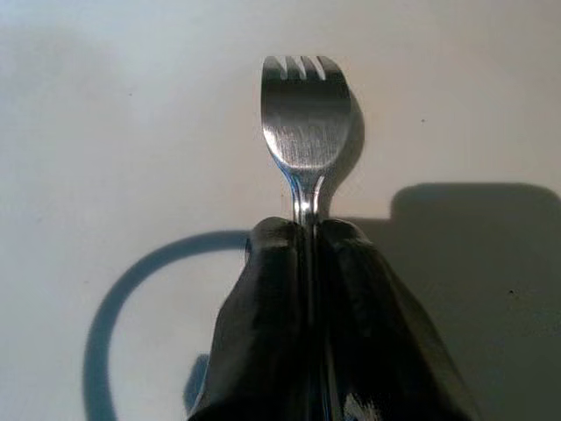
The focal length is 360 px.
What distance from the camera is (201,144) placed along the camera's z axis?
11.3cm

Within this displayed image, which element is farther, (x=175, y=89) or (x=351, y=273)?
(x=175, y=89)

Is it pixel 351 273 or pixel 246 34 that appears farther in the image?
pixel 246 34

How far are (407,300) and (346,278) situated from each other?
0.012m

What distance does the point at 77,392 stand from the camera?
9.4cm

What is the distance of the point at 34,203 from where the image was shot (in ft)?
0.359

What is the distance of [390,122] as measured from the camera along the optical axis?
117 mm

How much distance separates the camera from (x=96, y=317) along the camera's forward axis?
0.324ft

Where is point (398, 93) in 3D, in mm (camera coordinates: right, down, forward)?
(40, -38, 121)

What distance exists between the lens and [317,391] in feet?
0.242

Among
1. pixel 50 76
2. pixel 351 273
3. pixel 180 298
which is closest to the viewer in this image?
pixel 351 273

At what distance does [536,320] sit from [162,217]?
11.2cm

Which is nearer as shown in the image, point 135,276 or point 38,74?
point 135,276

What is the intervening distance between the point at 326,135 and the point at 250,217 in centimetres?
3.6

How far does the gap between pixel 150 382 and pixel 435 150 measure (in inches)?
4.32

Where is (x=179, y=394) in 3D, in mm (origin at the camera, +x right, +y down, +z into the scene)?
(-27, 50, 93)

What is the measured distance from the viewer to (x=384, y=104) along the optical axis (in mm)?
119

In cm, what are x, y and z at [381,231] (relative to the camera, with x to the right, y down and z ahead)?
(3.0, 0.8, 10.7)

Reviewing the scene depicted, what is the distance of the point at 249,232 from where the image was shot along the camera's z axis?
10.6cm

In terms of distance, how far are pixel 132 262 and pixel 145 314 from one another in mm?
15

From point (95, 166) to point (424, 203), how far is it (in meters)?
0.105

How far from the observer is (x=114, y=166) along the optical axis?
0.113 meters

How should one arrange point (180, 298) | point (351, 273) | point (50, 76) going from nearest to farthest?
point (351, 273)
point (180, 298)
point (50, 76)
